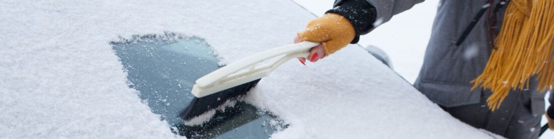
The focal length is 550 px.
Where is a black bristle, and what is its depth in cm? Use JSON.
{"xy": [215, 100], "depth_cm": 95.9}
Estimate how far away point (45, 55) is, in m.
0.920
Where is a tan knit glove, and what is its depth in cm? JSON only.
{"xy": [329, 33], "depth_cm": 107.1}
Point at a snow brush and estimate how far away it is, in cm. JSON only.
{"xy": [239, 78], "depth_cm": 95.5}
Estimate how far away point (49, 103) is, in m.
0.838
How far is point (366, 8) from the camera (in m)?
1.137
